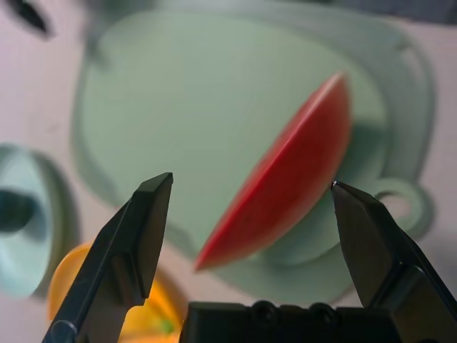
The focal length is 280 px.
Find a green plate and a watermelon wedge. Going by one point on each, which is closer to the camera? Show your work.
Green plate: pixel (194, 89), depth: about 25.2 cm
Watermelon wedge: pixel (290, 178), depth: about 15.3 cm
Depths: 15.3 < 25.2
Answer: watermelon wedge
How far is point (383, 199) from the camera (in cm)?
17.5
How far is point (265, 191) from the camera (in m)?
0.155
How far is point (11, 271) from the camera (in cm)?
40.1
